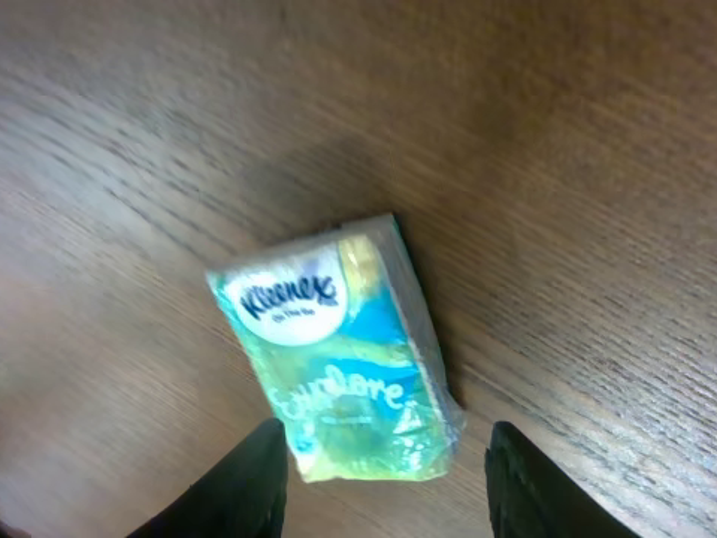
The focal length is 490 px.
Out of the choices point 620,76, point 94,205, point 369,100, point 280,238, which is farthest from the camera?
point 94,205

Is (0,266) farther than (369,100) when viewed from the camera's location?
Yes

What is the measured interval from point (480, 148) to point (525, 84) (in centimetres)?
1.9

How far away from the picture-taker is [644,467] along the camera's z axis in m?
0.140

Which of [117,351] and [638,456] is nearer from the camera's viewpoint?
[638,456]

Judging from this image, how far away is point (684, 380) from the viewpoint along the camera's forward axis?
4.95 inches

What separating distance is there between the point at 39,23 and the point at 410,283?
15.0 centimetres

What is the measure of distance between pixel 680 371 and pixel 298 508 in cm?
16.2

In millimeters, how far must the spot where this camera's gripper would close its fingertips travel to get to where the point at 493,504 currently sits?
23

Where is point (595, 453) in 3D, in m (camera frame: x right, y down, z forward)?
(0.073, 0.057, 0.145)

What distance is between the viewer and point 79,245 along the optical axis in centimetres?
20.1

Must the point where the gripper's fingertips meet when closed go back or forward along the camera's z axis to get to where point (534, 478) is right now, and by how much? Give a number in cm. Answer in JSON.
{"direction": "back", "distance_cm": 2.7}

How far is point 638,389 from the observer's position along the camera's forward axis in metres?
0.132

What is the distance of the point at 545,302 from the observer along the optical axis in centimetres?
13.3

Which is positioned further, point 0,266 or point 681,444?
point 0,266

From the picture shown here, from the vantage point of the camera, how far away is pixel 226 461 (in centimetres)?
7.6

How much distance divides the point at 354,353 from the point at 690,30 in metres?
0.105

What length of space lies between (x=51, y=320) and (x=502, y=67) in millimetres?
222

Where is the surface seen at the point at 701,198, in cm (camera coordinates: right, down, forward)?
(8.0, -1.7, 10.8)

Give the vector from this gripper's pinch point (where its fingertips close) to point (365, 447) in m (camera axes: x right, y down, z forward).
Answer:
(-0.003, 0.016, 0.041)

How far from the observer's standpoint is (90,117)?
17.2 centimetres

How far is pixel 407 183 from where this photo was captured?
0.445 feet

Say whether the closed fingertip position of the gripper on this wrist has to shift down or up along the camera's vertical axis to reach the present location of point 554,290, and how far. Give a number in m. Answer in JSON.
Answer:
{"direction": "up", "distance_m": 0.029}

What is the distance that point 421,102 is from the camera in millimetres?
125

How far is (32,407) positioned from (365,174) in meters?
0.241

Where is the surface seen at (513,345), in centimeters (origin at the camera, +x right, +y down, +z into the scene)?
(4.6, 2.3, 14.2)

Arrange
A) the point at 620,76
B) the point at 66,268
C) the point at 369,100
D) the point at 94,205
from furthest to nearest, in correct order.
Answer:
the point at 66,268 → the point at 94,205 → the point at 369,100 → the point at 620,76
